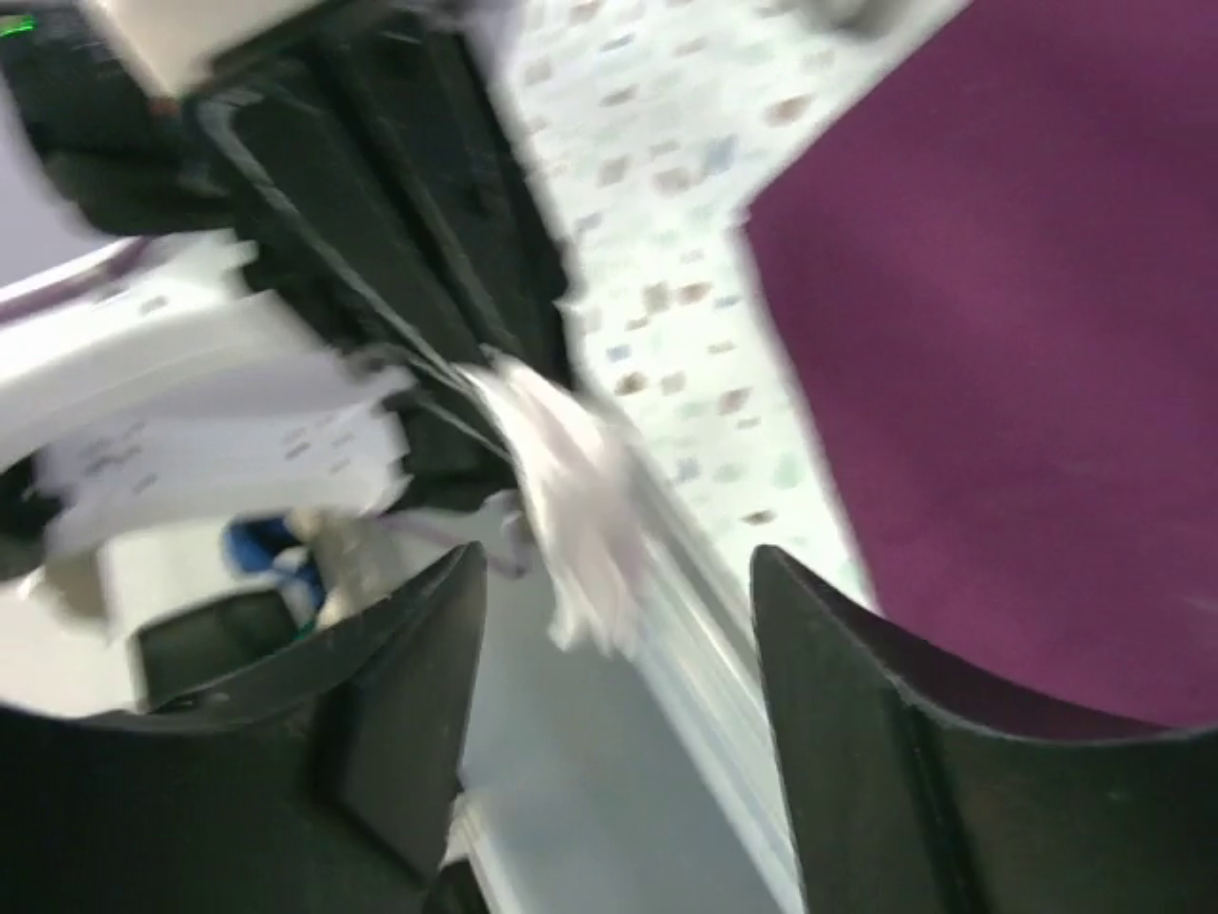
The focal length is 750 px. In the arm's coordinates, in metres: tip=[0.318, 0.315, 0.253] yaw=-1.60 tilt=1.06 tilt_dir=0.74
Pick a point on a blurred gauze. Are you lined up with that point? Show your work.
Blurred gauze: at (571, 496)
Going straight down, the gripper lands at: (1085, 438)
Offset right in the image ≈ -0.022 m
Offset up in the image ≈ 0.008 m (measured parallel to the ground, though from here the point appears below the landing spot)
Image right, in the arm's axes = (cos(yaw), sin(yaw)) = (cos(-1.60), sin(-1.60)) = (-0.029, -1.000)
Image up, in the arm's axes = (-sin(yaw), cos(yaw)) = (1.000, -0.029)
Move = offset right * image right + offset up * image up = -0.022 * (-0.029, -1.000) + 0.008 * (1.000, -0.029) = (0.009, 0.022) m
Target = tip + move = (0.318, 0.315) + (0.009, 0.022) = (0.327, 0.337) m
Distance to move = sqrt(0.009^2 + 0.022^2) = 0.024 m
Lined up (within 0.02 m)? 0.024 >= 0.02, so no
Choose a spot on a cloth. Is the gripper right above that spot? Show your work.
Cloth: at (1009, 343)
Going straight down, the gripper lands at: (1085, 438)
Offset right in the image ≈ -0.033 m
Offset up in the image ≈ 0.036 m
Image right, in the arm's axes = (cos(yaw), sin(yaw)) = (cos(-1.60), sin(-1.60)) = (-0.029, -1.000)
Image up, in the arm's axes = (-sin(yaw), cos(yaw)) = (1.000, -0.029)
Move = offset right * image right + offset up * image up = -0.033 * (-0.029, -1.000) + 0.036 * (1.000, -0.029) = (0.037, 0.032) m
Target = tip + move = (0.318, 0.315) + (0.037, 0.032) = (0.355, 0.347) m
Distance to move = sqrt(0.037^2 + 0.032^2) = 0.049 m
Lined up (within 0.02 m)? 0.049 >= 0.02, so no
